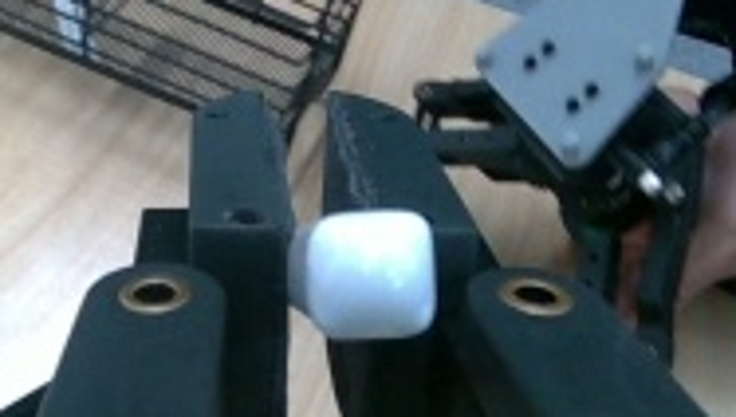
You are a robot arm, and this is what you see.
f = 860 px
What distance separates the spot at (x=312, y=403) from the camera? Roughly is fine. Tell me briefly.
Looks like 0.33 metres.
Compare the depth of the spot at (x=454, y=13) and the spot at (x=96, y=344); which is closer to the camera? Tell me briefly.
The spot at (x=96, y=344) is the nearer one.
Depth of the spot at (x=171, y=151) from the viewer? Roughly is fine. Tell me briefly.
That's 0.40 metres.
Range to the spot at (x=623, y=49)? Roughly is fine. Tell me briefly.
0.28 metres, roughly.
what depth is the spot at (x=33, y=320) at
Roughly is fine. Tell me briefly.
I'd estimate 0.32 metres.
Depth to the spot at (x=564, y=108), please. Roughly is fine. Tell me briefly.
That's 0.29 metres.
